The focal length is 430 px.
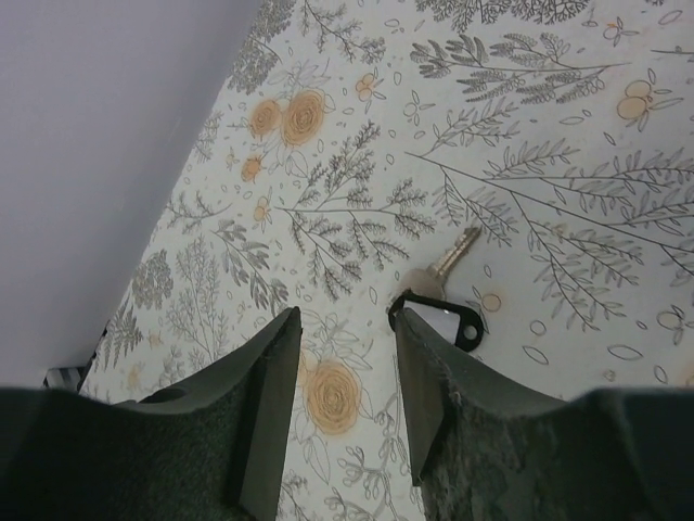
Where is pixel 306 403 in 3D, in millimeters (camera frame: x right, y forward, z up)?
(-26, 245, -79)

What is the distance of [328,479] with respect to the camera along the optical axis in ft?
0.74

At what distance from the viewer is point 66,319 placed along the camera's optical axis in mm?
444

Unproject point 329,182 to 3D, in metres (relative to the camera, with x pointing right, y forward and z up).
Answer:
(-0.013, 0.263, 0.051)

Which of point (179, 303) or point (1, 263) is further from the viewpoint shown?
point (1, 263)

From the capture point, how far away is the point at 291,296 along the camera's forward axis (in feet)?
0.87

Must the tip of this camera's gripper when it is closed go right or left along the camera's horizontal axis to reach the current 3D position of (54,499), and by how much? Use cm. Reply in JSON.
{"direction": "left", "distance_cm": 2.2}

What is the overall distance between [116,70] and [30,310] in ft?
0.82

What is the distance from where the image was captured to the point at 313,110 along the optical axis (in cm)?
28.2

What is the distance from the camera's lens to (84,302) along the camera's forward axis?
44.5cm

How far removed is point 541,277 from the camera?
7.08 inches

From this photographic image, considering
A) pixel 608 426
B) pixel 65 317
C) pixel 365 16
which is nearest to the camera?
pixel 608 426

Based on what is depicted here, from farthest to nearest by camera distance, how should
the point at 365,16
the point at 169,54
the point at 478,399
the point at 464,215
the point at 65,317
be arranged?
the point at 65,317
the point at 169,54
the point at 365,16
the point at 464,215
the point at 478,399

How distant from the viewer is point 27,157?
350 millimetres

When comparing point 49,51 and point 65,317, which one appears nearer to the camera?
point 49,51

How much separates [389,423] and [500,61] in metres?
0.19

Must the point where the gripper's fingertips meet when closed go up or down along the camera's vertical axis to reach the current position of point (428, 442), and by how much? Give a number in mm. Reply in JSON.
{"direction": "down", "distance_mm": 19}

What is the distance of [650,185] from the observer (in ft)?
0.53

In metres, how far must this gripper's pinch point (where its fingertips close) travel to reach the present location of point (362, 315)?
0.08

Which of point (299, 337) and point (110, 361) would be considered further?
point (110, 361)

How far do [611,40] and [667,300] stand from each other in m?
0.11

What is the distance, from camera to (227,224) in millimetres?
317

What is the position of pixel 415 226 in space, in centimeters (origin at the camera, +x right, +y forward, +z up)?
(3.4, 22.1, 2.0)

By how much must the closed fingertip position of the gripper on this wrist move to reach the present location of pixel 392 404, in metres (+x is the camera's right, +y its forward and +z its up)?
(0.021, 0.063, -0.051)

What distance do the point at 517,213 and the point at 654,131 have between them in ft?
0.19

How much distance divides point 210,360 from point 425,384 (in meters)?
0.24

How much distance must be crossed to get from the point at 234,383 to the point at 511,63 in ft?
0.65
